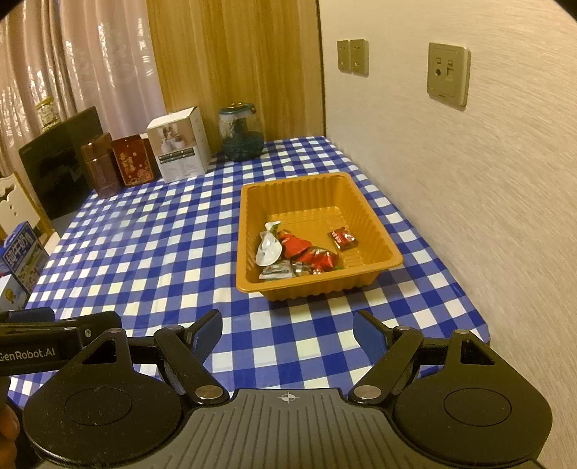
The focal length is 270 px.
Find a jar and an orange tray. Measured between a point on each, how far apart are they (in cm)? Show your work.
Jar: pixel (239, 122), depth ≈ 69.2 cm
Orange tray: pixel (311, 206), depth ≈ 54.3 cm
Difference in the image plane ≈ 32.4 cm
Depth difference = 69.2 - 54.3 = 14.9 cm
Distance = sqrt(difference in the image plane^2 + depth difference^2) = sqrt(32.4^2 + 14.9^2) = 35.7 cm
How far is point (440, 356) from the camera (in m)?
0.078
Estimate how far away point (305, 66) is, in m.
0.707
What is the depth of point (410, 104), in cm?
38.2
